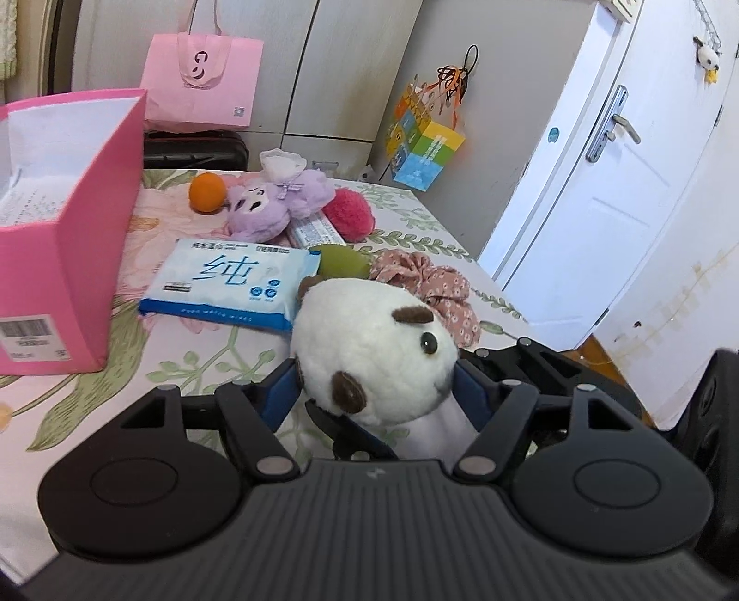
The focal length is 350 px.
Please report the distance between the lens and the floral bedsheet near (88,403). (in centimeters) The floral bedsheet near (88,403) sits about 14.4 cm away.
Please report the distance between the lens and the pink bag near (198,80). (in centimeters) The pink bag near (198,80) sits about 67.2 cm away.
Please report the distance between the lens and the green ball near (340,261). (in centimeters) The green ball near (340,261) sits about 27.6 cm away.
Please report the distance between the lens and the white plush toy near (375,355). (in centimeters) The white plush toy near (375,355) sits about 12.5 cm away.
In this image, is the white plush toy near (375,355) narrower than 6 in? Yes.
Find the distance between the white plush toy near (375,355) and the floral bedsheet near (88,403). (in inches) That's roughly 7.0 in.
